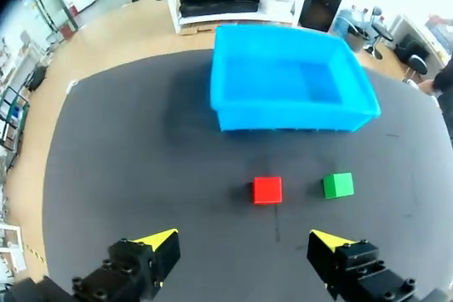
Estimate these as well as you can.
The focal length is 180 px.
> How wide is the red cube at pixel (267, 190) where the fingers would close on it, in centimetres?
3.4 centimetres
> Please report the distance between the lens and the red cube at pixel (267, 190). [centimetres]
19.8 centimetres
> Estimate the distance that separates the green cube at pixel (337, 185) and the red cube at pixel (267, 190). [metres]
0.090 metres
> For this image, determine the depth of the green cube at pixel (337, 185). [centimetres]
20.1 centimetres
